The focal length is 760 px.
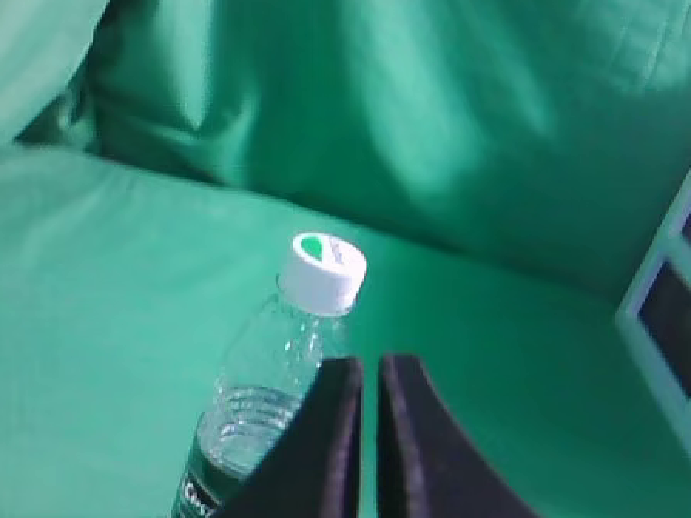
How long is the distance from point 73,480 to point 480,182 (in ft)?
1.506

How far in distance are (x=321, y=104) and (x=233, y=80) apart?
0.277 ft

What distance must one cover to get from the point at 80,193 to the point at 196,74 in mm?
149

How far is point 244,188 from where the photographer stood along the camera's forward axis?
75.1 centimetres

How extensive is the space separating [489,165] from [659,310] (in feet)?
0.649

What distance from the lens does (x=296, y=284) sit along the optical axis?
0.281m

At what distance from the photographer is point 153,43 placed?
2.198ft

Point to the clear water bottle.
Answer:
(259,401)

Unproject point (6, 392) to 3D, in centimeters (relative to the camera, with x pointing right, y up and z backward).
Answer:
(-18.9, -7.4, -43.7)

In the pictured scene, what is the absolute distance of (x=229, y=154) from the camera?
0.724 m

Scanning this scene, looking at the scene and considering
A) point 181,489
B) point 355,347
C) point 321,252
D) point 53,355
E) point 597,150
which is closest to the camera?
point 321,252

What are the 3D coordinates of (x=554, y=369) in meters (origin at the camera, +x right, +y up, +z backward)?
(0.169, -0.089, -0.617)

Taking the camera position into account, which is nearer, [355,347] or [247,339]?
[247,339]

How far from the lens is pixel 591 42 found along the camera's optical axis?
25.67 inches

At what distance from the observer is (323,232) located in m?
0.723

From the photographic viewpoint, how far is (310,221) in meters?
0.739

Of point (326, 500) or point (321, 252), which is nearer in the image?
point (326, 500)

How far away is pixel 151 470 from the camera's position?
415 mm
